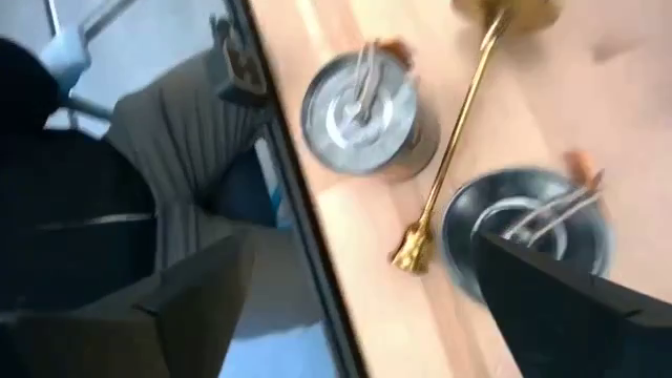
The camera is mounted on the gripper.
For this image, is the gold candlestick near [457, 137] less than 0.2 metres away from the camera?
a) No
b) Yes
a
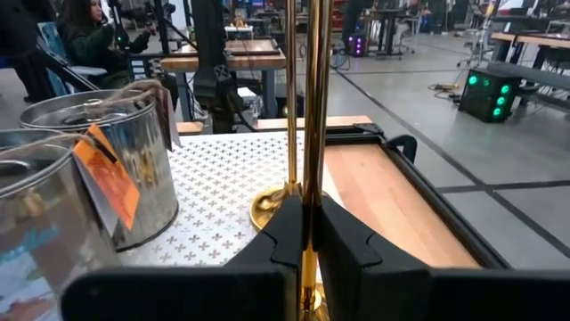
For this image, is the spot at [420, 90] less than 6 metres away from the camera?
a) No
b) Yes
b
